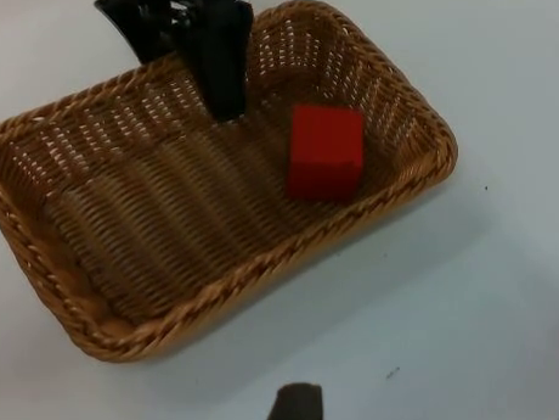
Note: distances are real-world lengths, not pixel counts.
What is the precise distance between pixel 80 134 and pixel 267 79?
0.155m

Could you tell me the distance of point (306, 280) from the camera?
524mm

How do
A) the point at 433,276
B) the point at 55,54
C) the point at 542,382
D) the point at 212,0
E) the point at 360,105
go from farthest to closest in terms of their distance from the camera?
1. the point at 55,54
2. the point at 360,105
3. the point at 433,276
4. the point at 542,382
5. the point at 212,0

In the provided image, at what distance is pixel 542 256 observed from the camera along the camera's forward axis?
1.790 ft

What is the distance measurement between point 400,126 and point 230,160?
0.130 meters

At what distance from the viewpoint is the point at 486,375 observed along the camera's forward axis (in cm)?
49.2

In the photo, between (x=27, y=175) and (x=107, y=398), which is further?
(x=27, y=175)

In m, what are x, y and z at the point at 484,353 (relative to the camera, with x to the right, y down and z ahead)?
(0.140, 0.098, 0.500)

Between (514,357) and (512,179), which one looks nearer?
(514,357)

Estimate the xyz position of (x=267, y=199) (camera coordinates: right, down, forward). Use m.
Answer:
(-0.008, -0.008, 0.544)

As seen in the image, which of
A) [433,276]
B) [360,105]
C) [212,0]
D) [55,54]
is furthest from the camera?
[55,54]

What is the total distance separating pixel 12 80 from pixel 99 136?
118 millimetres

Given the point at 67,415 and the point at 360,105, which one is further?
the point at 360,105

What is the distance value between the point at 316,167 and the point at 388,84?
0.095m

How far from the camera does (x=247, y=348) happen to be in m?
0.494

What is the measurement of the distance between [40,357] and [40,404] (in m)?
0.032

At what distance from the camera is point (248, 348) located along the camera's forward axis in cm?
49.4

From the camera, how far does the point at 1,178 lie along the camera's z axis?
0.489m

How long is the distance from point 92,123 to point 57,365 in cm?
16.8

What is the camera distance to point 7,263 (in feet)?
1.704

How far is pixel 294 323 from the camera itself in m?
0.506

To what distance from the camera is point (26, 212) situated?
0.489m

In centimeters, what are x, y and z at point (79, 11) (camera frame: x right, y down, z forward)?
(-17.1, -16.9, 65.3)
